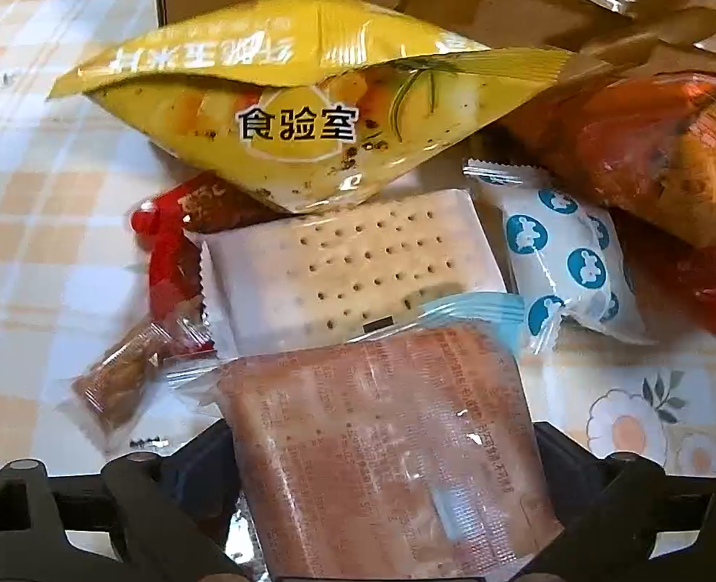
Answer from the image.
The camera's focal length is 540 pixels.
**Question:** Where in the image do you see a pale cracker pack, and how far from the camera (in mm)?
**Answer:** (350, 261), 174 millimetres

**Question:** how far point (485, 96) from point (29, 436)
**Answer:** 175 millimetres.

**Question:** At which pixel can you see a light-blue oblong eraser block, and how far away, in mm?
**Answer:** Can't see any light-blue oblong eraser block.

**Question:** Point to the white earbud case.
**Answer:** Not in the image.

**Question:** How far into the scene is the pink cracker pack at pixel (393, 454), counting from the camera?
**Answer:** 119 millimetres.

